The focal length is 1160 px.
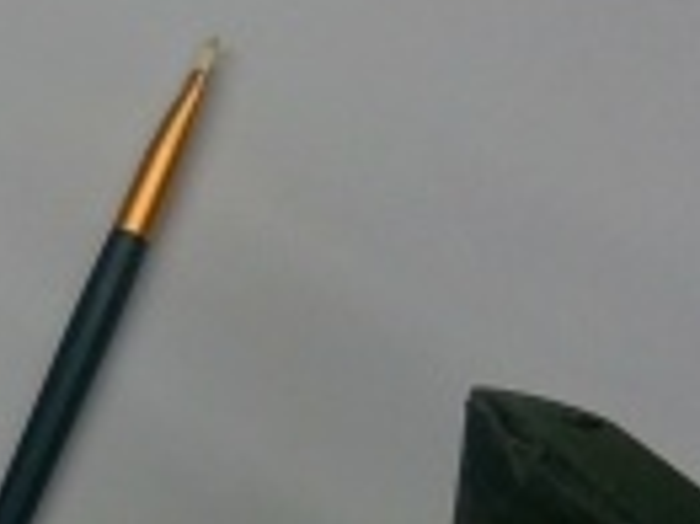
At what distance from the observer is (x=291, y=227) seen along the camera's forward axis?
0.215 m

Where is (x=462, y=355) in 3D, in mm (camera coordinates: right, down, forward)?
(18, 17, 211)

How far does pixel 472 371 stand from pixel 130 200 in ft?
0.220

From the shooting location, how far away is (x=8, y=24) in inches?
8.73

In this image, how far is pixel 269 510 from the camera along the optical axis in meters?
0.195

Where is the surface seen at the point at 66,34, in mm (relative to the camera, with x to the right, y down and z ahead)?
(-54, -44, 223)

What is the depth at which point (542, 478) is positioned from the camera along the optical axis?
9.3cm

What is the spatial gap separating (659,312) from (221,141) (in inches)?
3.23

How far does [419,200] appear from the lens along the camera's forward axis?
0.221 m

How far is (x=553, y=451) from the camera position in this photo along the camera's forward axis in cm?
9.5

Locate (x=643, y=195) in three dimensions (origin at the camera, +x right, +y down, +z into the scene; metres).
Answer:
(0.050, -0.011, 0.228)

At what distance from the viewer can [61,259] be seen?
0.205m

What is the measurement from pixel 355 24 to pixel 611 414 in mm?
86

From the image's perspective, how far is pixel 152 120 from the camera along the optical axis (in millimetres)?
219

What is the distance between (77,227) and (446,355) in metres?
0.069

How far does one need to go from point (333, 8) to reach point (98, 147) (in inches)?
2.08

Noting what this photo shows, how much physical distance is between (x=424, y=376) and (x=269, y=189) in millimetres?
44

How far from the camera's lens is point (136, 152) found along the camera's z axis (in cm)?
21.6
